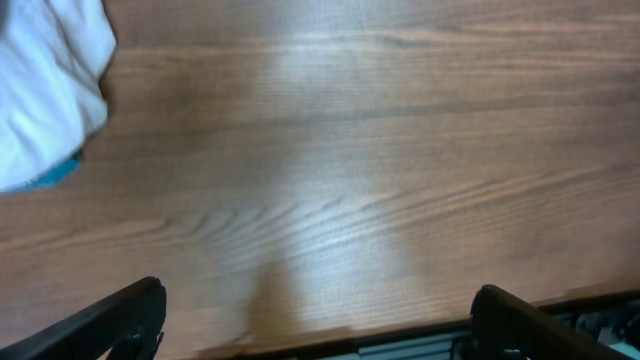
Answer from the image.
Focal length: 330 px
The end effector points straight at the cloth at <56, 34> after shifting one hundred eighty-six millimetres to the left and sixty-five millimetres up.
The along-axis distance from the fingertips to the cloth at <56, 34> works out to one hundred seventy-eight millimetres.
